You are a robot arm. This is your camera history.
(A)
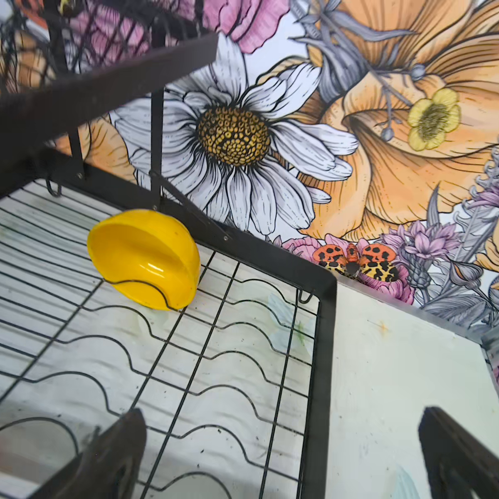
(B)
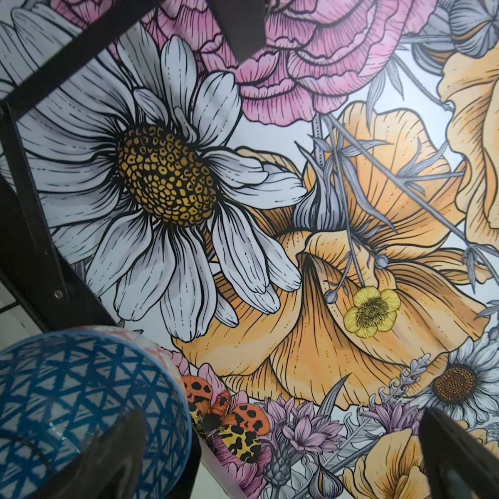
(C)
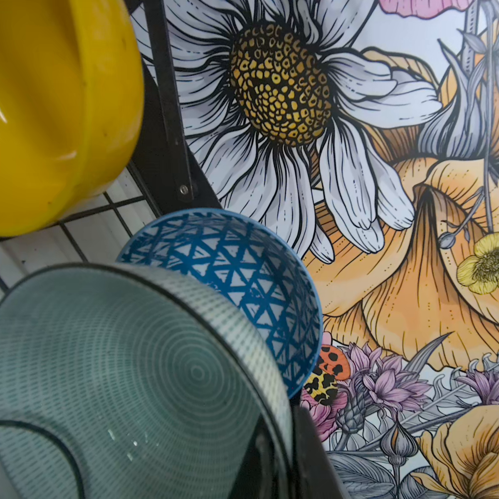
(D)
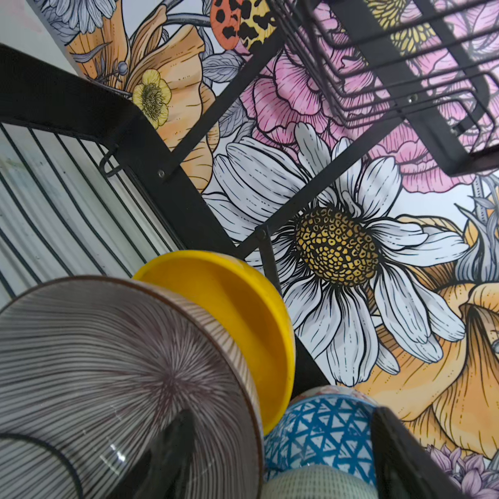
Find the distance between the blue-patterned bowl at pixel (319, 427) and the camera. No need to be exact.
0.17 meters
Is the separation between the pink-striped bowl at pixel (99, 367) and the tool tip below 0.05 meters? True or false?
false
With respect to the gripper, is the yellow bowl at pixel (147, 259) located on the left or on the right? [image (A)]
left
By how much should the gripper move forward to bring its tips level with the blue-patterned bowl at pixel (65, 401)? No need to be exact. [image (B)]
0.07 meters
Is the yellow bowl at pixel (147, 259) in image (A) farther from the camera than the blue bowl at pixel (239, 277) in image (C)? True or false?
true
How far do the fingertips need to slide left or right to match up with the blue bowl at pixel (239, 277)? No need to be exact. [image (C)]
0.03 meters left
